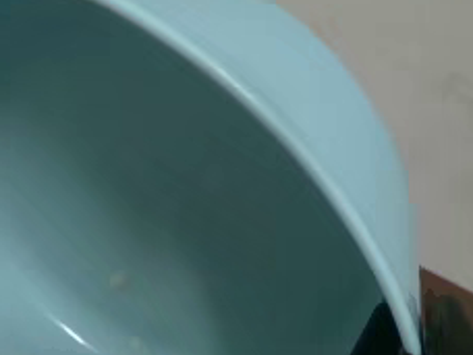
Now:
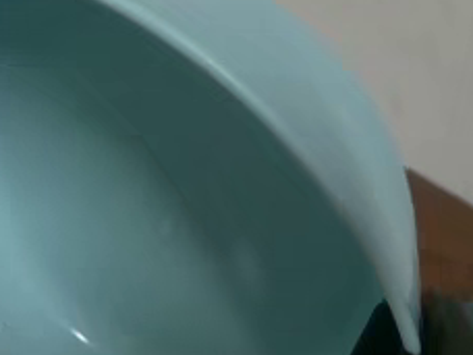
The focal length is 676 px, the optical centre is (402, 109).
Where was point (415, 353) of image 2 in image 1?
on the gripper
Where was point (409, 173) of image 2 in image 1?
hidden
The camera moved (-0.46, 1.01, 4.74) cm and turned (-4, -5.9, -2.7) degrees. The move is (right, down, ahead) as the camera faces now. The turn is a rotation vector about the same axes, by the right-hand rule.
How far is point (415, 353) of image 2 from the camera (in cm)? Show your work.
In image 1: it moves with the camera, so can't triangulate
Depth by eye: about 7.9 cm
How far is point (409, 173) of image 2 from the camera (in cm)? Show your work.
In image 1: hidden, so can't triangulate
Depth by eye: about 48.8 cm
